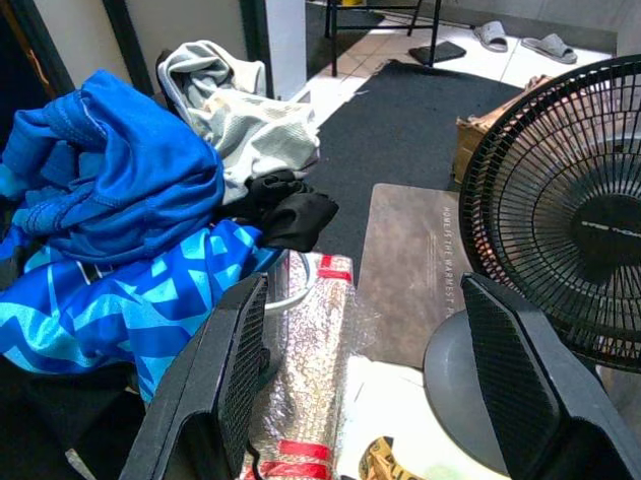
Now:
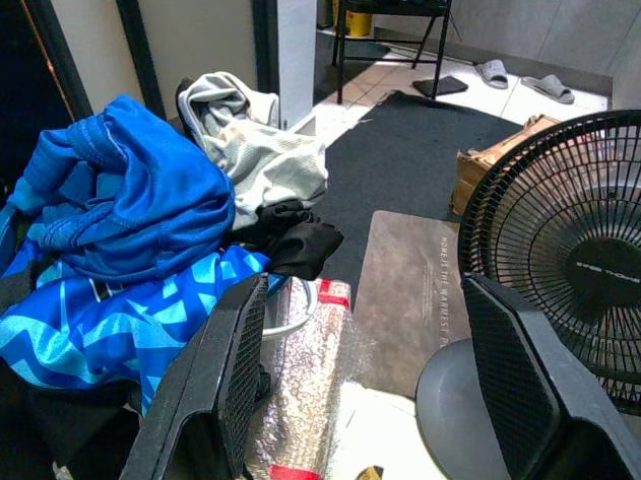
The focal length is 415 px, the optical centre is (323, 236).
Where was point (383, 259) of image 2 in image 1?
[385, 232]
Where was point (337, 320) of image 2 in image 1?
[340, 294]
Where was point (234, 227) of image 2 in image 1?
[224, 202]
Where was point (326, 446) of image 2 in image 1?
[334, 419]
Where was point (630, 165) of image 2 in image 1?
[637, 116]
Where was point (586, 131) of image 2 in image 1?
[590, 83]
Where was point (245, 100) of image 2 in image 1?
[228, 69]
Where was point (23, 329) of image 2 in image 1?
[12, 315]
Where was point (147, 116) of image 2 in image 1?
[126, 90]
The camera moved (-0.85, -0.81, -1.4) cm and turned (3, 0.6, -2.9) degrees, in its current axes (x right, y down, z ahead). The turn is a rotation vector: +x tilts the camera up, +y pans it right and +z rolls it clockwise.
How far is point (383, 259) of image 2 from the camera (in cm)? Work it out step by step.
Same point in image 1: (385, 232)
Lens distortion: small
Without the rotation = (385, 232) rotated by (-3, -0.6, 2.9) degrees = (380, 257)
Disparity in x = 380 - 383 = -3 px, too small to triangulate
Depth by eye: about 114.5 cm
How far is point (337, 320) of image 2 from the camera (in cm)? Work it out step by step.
Same point in image 1: (340, 294)
Lens distortion: small
Without the rotation = (340, 294) rotated by (-3, -0.6, 2.9) degrees = (332, 317)
Disparity in x = 332 - 337 = -5 px, too small to triangulate
Depth by eye: about 71.7 cm
